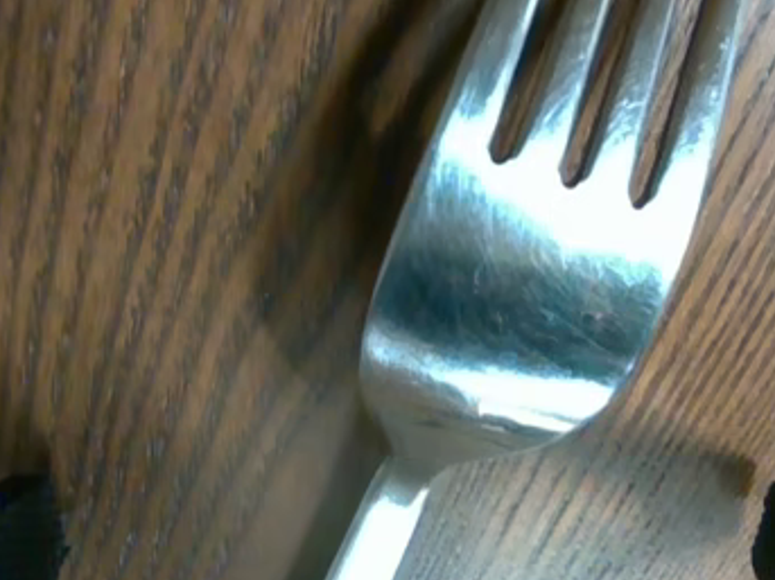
Pointing the fingers straight at the fork calls for a shift of one centimetre right and four centimetres up.
The distance from the camera to the fork comes out to seven centimetres.
